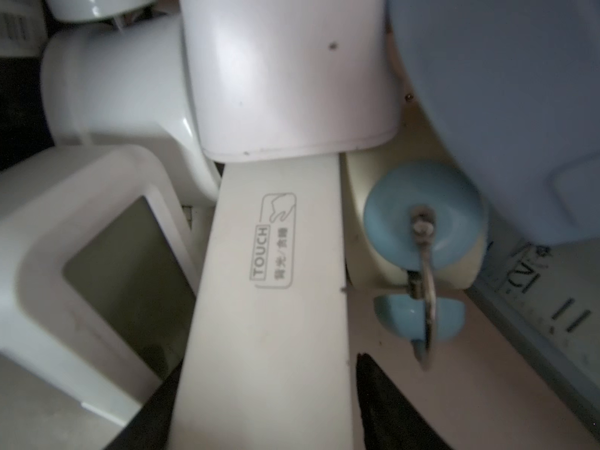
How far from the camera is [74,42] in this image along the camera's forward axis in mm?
72

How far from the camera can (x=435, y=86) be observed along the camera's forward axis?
0.057 m

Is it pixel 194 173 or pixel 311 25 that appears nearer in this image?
pixel 311 25

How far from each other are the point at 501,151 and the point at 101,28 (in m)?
0.117

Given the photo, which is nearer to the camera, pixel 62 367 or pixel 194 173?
pixel 62 367

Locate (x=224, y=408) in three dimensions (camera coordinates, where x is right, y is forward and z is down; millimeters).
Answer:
(-18, 57, 40)

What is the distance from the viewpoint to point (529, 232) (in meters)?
0.066

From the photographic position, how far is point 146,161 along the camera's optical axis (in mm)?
69

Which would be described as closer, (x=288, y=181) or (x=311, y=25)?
(x=311, y=25)

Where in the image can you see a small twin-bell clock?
[420,234]

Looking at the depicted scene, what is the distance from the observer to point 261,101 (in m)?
0.063

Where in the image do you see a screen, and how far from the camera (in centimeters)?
(35, 249), 4.7 centimeters

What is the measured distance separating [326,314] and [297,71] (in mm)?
56

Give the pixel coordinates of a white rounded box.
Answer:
(288, 77)

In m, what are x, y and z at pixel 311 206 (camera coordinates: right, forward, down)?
(0.003, 0.075, -0.005)

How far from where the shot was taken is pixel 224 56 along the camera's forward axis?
6.1 centimetres

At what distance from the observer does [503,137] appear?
57mm

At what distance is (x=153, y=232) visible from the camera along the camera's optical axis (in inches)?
2.94

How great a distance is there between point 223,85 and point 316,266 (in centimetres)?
5.0

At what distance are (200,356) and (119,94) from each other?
76 mm
